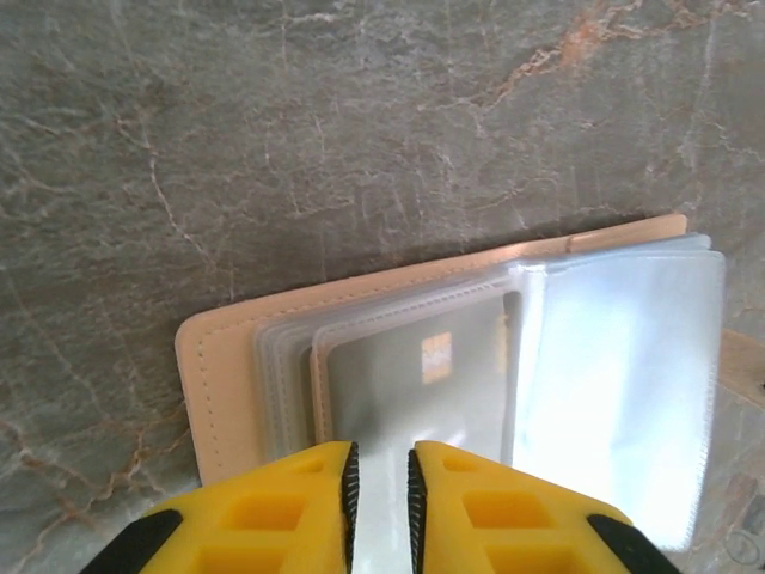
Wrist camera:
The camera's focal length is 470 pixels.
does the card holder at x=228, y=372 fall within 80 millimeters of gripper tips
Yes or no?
Yes.

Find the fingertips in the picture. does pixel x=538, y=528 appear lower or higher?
Lower.

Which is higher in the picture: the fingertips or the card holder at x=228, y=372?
The card holder at x=228, y=372.

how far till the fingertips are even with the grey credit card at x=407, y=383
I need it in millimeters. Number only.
13

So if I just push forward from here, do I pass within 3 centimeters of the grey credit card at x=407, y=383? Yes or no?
Yes.

